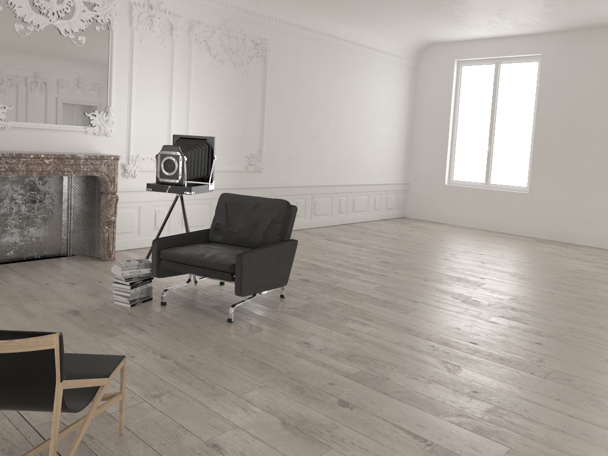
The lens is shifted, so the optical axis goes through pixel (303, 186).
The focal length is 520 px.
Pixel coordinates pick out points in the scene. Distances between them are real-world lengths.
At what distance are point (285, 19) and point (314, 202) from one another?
10.4 ft

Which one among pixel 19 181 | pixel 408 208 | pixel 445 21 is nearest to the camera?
pixel 19 181

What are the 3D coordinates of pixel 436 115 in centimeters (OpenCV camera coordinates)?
(286, -152, 1130)

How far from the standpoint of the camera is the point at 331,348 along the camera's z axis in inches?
154

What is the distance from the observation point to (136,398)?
2.99 metres

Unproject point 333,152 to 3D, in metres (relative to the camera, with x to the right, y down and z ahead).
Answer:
(0.56, -0.62, 9.75)

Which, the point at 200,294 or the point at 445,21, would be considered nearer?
the point at 200,294

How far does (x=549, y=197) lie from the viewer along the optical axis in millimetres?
9778

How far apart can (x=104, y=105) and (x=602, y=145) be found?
26.7 feet

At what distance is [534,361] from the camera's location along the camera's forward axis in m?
3.87

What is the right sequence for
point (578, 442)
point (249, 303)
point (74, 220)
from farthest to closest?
point (74, 220) > point (249, 303) > point (578, 442)

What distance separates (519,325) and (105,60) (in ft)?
17.7

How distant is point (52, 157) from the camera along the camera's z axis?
5.54 m

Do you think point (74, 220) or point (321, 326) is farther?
point (74, 220)

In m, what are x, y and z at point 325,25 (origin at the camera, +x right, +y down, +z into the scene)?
(0.38, -2.80, 9.14)

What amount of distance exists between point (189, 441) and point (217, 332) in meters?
1.51

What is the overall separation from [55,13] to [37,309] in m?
3.36

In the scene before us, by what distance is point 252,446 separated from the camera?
2590 millimetres

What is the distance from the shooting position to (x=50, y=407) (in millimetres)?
2016

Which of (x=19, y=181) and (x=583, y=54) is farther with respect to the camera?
(x=583, y=54)

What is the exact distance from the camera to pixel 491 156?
10.7 m

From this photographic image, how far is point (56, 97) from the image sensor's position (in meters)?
5.98

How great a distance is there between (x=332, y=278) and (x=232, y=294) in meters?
1.31
